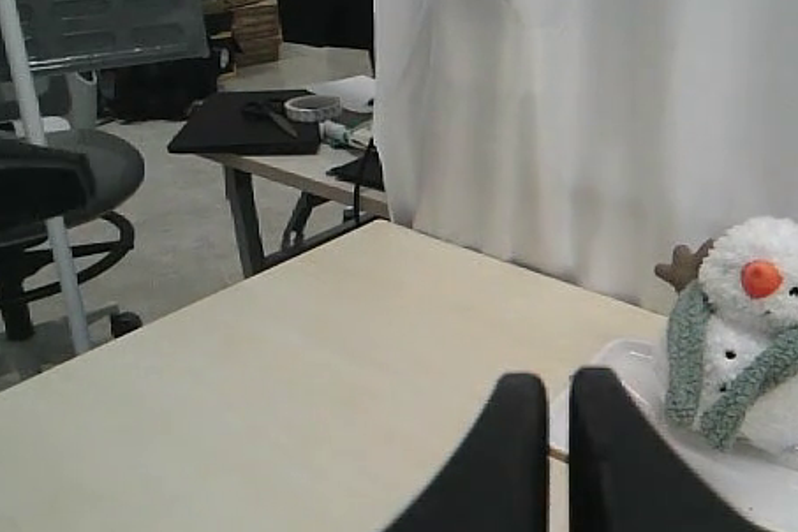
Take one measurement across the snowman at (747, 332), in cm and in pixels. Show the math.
Actual span: about 18.0 cm
Endpoints: (744, 223), (752, 443)
Span in the image = sqrt((752 - 744)^2 + (443 - 223)^2) = 220 px
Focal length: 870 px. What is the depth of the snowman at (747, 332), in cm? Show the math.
Depth = focal length * actual span / span in the image = 870 * 18.0 / 220 = 71.2 cm
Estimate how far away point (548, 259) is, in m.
1.029
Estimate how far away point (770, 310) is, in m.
0.692
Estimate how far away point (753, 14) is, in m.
0.795
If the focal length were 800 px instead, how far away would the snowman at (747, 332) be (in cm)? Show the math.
Depth = focal length * actual span / span in the image = 800 * 18.0 / 220 = 65.5 cm
